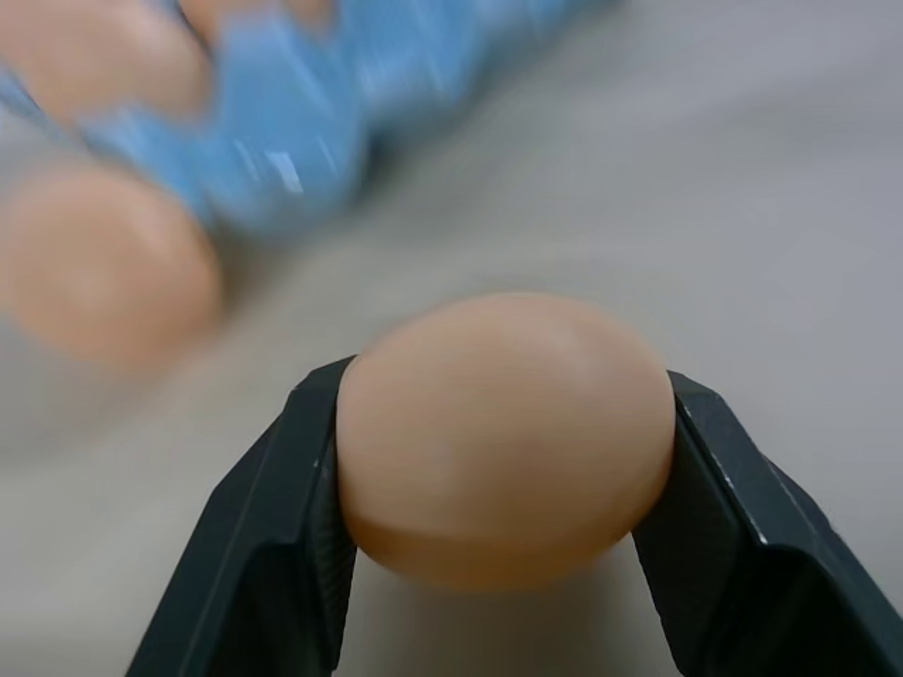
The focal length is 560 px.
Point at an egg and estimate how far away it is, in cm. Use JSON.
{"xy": [505, 422], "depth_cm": 6.6}
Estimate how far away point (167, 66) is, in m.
0.136
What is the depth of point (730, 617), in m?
0.063
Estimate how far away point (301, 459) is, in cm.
6.4
